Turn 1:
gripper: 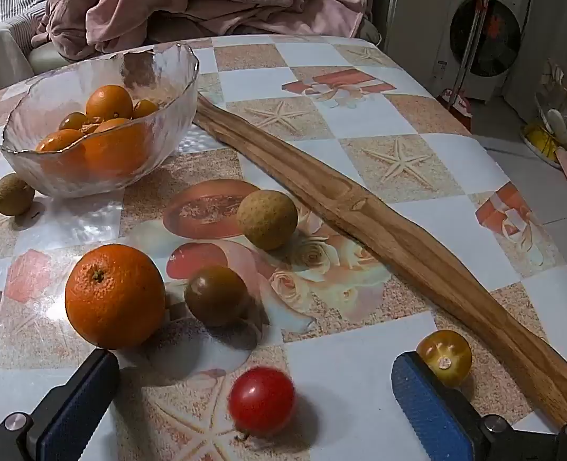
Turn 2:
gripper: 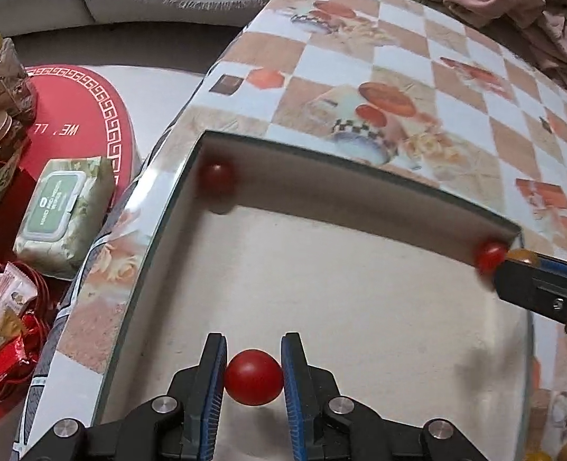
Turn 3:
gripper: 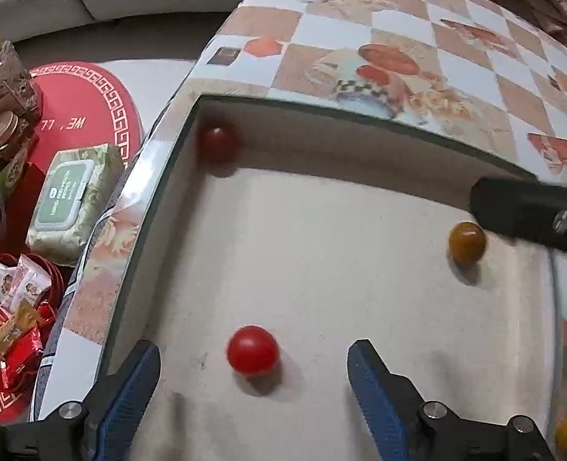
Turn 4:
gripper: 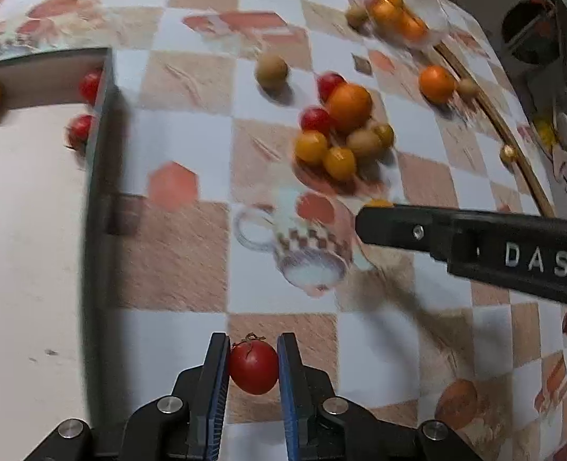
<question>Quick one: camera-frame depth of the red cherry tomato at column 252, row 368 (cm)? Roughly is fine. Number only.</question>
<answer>11</answer>
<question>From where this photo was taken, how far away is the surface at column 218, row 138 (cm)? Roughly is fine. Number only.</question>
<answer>20</answer>
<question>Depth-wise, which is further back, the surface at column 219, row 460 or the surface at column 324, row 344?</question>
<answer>surface at column 324, row 344</answer>
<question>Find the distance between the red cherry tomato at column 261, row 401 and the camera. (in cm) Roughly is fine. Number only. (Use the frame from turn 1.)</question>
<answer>8</answer>
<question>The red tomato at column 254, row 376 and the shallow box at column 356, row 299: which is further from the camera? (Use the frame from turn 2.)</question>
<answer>shallow box</answer>
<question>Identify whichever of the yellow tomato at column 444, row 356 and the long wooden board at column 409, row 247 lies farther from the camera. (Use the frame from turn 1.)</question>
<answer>long wooden board</answer>
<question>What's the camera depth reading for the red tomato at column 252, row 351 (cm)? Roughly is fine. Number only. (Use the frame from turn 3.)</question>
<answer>12</answer>
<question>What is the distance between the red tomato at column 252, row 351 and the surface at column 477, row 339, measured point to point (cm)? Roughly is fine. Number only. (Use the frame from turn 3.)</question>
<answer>12</answer>
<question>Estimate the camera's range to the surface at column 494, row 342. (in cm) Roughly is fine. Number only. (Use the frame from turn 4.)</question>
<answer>23</answer>
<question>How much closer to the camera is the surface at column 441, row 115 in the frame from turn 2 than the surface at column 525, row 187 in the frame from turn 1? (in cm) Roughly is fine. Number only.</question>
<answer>97</answer>
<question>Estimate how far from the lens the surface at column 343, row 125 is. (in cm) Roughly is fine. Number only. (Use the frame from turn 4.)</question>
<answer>22</answer>
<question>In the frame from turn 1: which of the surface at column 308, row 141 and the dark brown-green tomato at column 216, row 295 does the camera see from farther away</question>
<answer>surface at column 308, row 141</answer>
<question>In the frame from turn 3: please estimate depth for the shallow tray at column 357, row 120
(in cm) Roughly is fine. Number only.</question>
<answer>16</answer>
